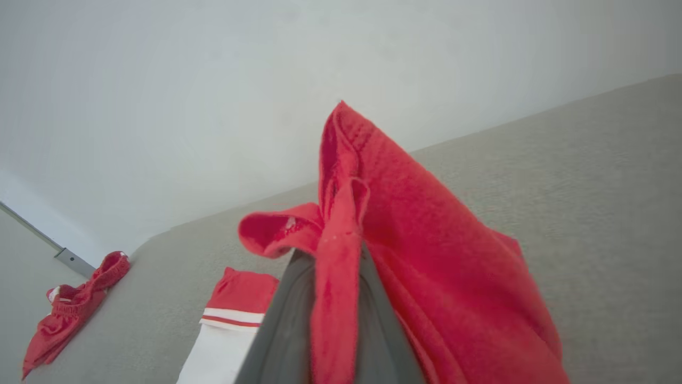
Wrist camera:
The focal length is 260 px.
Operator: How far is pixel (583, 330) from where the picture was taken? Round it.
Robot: From where the picture was taken, pixel (583, 330) is about 14 cm away.
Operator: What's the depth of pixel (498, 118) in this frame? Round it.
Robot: Relative to the camera, pixel (498, 118) sits at a depth of 46 cm.
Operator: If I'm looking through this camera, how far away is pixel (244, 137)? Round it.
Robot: From the viewpoint of this photo, pixel (244, 137) is 58 cm away.
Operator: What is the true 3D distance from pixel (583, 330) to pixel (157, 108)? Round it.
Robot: The real-world distance between pixel (583, 330) and pixel (157, 108) is approximately 76 cm.
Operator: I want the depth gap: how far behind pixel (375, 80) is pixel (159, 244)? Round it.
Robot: Relative to pixel (375, 80), pixel (159, 244) is further back by 9 cm.
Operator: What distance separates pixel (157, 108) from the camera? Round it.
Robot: Pixel (157, 108) appears at a camera distance of 57 cm.
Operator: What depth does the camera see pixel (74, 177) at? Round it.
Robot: From the lens, pixel (74, 177) is about 76 cm away.
